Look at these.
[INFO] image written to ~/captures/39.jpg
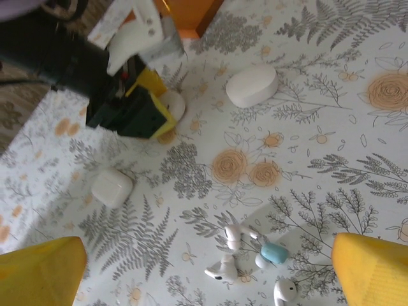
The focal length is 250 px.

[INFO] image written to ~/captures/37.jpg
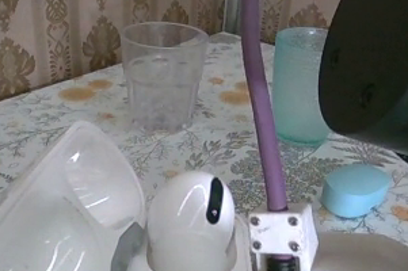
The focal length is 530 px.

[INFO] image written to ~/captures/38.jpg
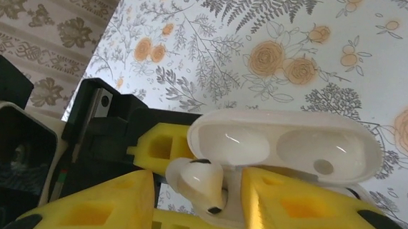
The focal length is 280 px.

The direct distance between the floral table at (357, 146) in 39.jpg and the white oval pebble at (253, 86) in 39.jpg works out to 4.7 in.
